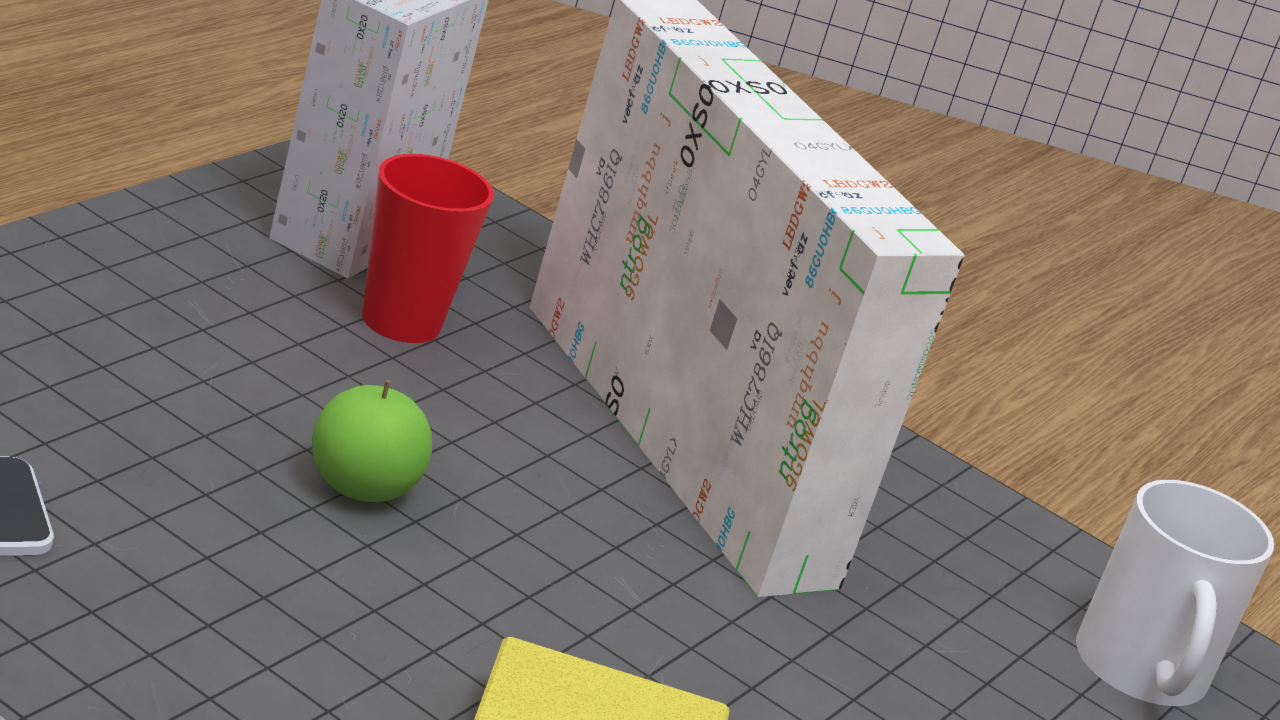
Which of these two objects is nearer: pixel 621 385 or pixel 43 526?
pixel 43 526

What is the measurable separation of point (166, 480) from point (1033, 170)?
8.591ft

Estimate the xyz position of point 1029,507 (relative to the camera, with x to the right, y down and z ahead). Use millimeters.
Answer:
(231, 88, 1503)

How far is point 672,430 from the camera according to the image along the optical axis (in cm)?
141.1

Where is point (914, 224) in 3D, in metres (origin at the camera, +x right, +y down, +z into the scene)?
(0.139, -0.069, 1.284)

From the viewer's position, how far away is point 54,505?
1.248 m

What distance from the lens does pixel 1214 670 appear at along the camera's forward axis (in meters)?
1.362

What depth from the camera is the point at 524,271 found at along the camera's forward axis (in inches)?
62.63

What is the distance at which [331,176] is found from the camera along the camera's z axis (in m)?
1.501

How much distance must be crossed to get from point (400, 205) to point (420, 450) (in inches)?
7.23

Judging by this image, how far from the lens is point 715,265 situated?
1.368 m

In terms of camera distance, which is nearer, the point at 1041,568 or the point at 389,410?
the point at 389,410

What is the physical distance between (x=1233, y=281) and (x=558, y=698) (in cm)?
259.4

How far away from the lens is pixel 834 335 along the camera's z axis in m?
1.275

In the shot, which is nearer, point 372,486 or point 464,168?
point 372,486

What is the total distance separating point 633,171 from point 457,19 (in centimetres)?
15.1

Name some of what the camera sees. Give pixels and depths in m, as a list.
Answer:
- box [740, 292]: 1.348 m

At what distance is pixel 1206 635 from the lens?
1294mm
